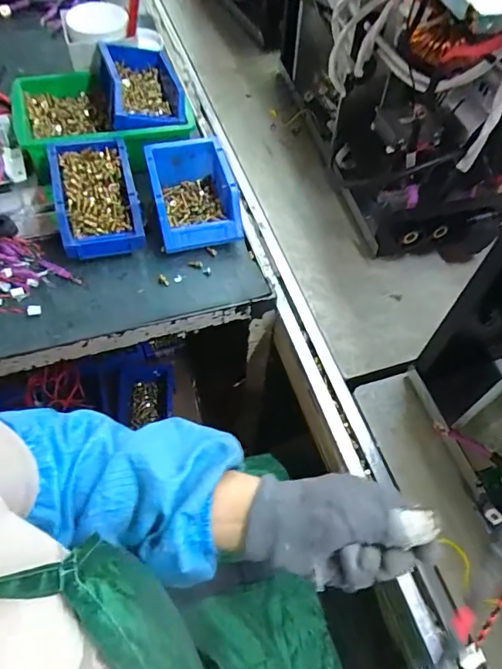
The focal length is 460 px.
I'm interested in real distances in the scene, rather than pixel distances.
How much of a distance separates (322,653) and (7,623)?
462 mm

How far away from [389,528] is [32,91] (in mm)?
780

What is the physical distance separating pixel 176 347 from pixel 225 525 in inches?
25.61

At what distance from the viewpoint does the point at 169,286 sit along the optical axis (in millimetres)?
608

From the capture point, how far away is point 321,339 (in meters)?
0.600

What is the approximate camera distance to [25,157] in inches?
26.04

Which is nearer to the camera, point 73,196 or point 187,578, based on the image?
point 187,578

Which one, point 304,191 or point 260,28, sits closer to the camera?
point 304,191

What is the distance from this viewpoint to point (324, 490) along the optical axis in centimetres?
33.7

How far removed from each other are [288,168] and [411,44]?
272 millimetres

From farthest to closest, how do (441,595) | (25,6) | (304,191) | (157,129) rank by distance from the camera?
1. (25,6)
2. (304,191)
3. (157,129)
4. (441,595)

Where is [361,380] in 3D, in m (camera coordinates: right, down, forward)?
(0.136, 0.056, 0.570)

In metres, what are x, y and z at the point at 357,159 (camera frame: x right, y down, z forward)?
(0.166, -0.273, 0.724)

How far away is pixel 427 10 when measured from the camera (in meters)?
0.533

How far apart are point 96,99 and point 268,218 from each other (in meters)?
0.326

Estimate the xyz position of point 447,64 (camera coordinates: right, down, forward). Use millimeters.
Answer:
(222, -305, 524)

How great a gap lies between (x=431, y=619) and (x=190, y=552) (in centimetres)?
26.5

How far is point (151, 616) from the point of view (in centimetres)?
27.0

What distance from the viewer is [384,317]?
620mm

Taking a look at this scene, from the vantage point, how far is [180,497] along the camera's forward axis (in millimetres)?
334

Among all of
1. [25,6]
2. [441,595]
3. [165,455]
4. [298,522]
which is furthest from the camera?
[25,6]

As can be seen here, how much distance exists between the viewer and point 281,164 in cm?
81.1

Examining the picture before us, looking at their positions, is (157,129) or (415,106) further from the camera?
(157,129)
